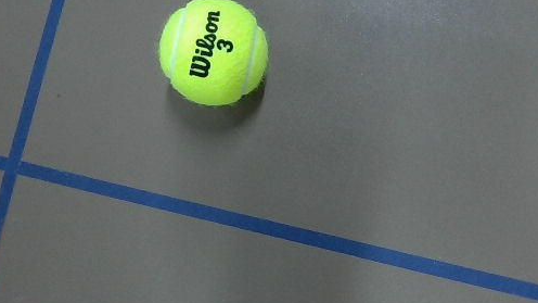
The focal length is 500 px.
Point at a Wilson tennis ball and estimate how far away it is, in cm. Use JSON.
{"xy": [212, 48], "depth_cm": 29.6}
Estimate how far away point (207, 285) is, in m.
0.345
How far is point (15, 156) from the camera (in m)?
0.367
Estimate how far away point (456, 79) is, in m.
0.343
